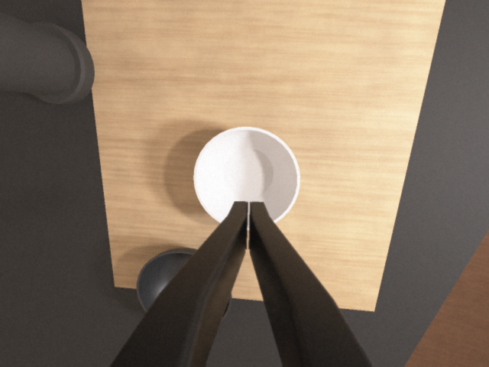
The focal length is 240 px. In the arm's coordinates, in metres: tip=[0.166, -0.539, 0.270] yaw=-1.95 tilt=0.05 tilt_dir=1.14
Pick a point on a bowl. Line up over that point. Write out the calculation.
Bowl: pixel (246, 173)
Spot straight below the gripper: (257, 163)
Gap right in the image ≈ -0.014 m
Gap up in the image ≈ -0.013 m
Image right, in the arm's axes = (cos(yaw), sin(yaw)) = (cos(-1.95), sin(-1.95)) = (-0.370, -0.929)
Image up, in the arm's axes = (-sin(yaw), cos(yaw)) = (0.929, -0.370)
Move = gap right · image right + gap up · image up = -0.014 · (-0.370, -0.929) + (-0.013) · (0.929, -0.370) = (-0.007, 0.018) m
Goal = tip + move = (0.166, -0.539) + (-0.007, 0.018) = (0.159, -0.521) m
Length of the move = √((-0.007)² + 0.018²) = 0.019 m
Lined up to begin with (within 0.02 m)? 0.019 < 0.02, so yes
